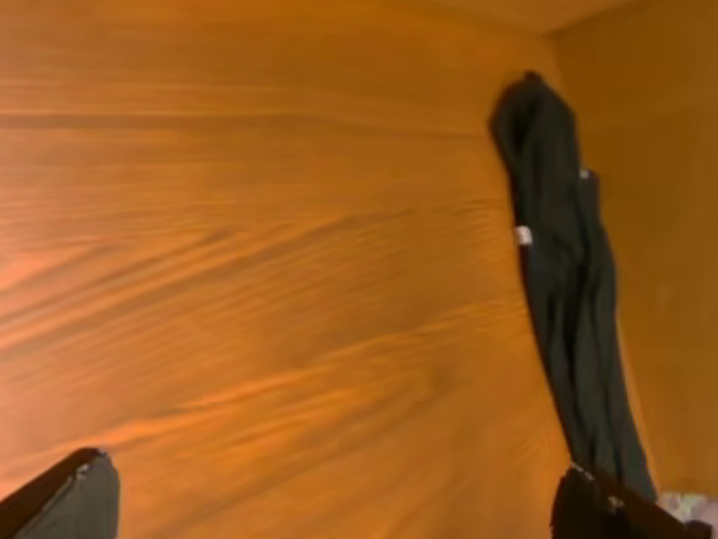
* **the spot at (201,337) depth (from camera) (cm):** 51.3
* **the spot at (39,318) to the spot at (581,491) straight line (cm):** 40.6
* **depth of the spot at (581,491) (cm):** 8.8
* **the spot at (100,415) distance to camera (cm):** 44.3
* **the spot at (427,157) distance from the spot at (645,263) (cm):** 48.9
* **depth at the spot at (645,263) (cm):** 108.5
